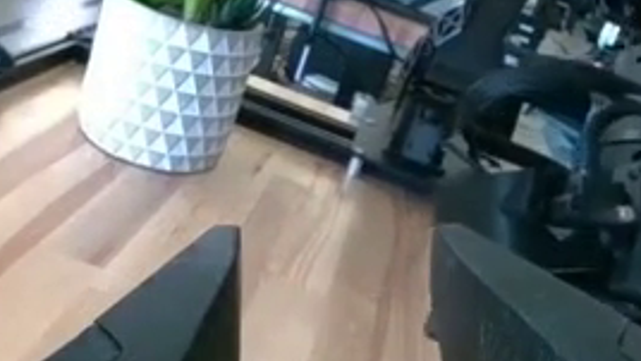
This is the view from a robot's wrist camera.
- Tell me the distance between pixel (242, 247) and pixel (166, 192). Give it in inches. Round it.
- My estimate is 3 inches.
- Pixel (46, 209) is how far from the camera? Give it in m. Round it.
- 0.51 metres or so.
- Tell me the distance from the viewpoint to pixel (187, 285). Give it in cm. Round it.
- The depth is 8 centimetres.
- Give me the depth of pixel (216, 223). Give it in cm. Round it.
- Pixel (216, 223) sits about 58 centimetres away.
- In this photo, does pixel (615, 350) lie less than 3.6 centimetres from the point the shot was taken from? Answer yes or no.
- no
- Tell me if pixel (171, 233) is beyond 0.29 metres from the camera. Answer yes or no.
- yes
